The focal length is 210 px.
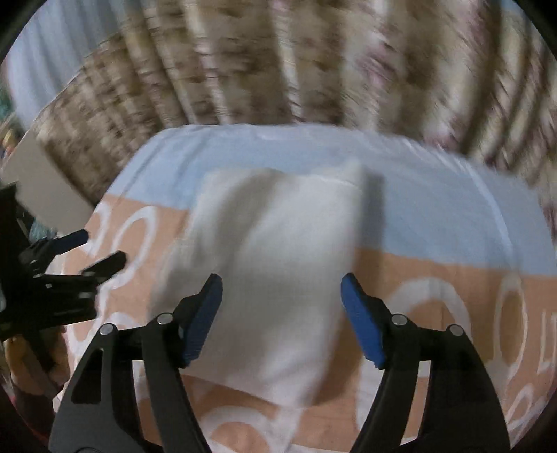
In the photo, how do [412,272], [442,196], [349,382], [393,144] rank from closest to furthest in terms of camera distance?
1. [349,382]
2. [412,272]
3. [442,196]
4. [393,144]

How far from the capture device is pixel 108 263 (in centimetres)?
13.0

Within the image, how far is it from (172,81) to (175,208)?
0.516m

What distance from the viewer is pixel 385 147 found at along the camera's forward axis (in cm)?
33.4

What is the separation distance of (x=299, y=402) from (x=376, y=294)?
13.9 cm

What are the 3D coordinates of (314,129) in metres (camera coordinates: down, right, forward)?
(-0.180, 0.068, 0.384)

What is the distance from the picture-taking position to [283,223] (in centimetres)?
24.1

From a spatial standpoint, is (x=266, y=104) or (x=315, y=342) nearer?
(x=315, y=342)

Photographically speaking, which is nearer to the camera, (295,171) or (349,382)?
(349,382)

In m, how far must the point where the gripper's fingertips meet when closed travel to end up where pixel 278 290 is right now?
0.074

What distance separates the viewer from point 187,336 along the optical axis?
0.064 metres

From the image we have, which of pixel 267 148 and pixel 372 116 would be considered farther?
pixel 372 116

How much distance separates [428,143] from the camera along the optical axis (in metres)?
0.478

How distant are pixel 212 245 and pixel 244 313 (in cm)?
8.3

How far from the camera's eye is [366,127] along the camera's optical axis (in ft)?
1.671

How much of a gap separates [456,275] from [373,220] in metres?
0.139

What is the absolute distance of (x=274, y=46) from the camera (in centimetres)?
45.7

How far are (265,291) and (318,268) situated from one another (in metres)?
0.056

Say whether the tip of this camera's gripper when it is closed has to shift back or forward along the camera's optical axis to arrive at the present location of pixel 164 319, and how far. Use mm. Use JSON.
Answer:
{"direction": "back", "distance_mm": 61}

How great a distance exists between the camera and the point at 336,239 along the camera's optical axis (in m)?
0.222

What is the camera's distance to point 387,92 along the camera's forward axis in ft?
1.246

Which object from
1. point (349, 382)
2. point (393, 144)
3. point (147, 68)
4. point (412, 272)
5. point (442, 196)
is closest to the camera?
point (349, 382)

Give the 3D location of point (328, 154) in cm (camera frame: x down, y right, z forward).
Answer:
(-11.4, 8.2, 34.0)

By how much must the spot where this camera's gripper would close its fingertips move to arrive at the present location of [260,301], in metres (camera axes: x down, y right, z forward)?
(0.038, -0.019, 0.065)

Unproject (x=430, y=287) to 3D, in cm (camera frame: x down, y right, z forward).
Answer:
(7.6, 17.8, 19.9)

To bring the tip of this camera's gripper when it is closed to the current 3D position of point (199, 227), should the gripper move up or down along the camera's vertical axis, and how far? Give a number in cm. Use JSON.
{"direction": "up", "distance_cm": 3.1}

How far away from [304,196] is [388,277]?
0.458ft
